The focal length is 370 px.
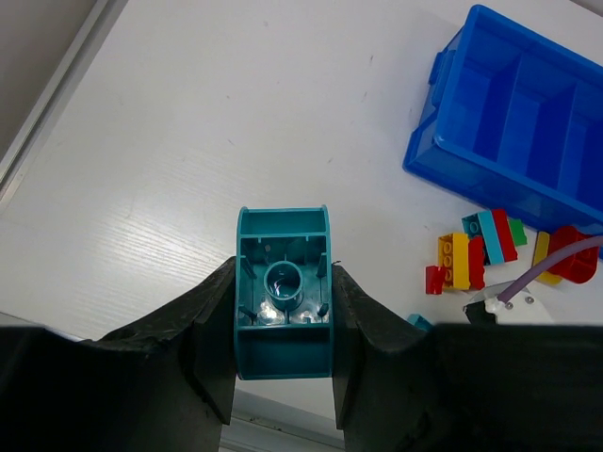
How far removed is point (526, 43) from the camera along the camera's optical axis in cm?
45.0

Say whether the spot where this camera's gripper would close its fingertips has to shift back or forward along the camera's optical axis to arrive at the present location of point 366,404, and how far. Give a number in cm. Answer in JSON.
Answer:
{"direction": "back", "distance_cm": 8.8}

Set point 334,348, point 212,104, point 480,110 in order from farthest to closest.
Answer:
point 480,110
point 212,104
point 334,348

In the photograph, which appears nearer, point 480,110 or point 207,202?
point 207,202

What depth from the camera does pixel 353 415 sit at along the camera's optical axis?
0.075 metres

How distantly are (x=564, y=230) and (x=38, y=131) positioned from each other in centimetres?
60.9

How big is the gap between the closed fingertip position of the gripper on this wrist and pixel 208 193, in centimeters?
27.6

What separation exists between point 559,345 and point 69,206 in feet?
1.402

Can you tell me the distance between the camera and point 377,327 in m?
0.083

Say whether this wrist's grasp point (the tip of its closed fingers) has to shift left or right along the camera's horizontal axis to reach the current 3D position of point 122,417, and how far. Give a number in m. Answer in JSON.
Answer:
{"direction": "left", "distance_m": 0.020}

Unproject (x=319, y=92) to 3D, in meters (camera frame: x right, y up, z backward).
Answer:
(0.023, 0.169, -0.455)

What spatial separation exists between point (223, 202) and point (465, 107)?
34.5cm

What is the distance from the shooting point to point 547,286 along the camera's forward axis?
0.466m

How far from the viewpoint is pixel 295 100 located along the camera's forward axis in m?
0.447

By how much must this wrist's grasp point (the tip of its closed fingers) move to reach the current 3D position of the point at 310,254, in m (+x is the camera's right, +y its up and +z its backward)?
(0.009, 0.007, 0.008)

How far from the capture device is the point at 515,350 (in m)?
0.033

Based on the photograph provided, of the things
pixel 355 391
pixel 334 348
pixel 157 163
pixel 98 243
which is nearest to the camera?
pixel 355 391

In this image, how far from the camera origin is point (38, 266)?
13.99 inches

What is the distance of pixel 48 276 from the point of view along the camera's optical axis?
355mm

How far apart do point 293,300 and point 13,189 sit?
37.7cm

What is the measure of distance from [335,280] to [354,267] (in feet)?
0.993

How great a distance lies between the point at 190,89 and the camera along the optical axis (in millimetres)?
423

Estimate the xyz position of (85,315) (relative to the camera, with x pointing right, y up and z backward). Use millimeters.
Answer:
(-209, -84, -355)

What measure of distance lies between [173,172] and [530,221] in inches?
17.26

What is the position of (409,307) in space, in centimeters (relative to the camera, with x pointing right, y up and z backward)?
(12.4, -8.9, -42.3)

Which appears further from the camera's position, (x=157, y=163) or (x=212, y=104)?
(x=212, y=104)

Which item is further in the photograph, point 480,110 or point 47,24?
point 480,110
